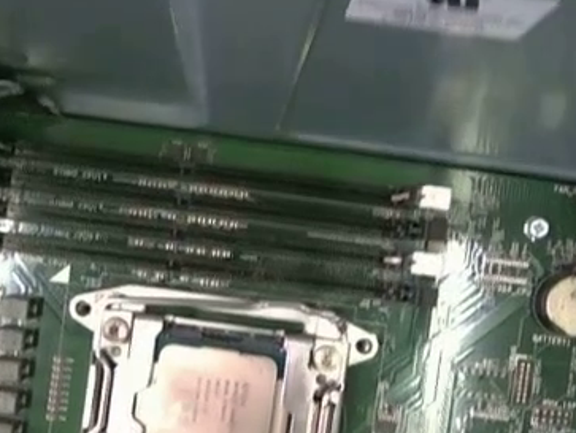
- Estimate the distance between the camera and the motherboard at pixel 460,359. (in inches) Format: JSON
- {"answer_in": 8.5}
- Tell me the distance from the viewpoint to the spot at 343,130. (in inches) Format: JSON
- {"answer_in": 7.9}
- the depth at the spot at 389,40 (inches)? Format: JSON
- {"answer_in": 4.9}
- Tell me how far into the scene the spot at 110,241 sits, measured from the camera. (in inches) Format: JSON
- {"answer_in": 8.1}
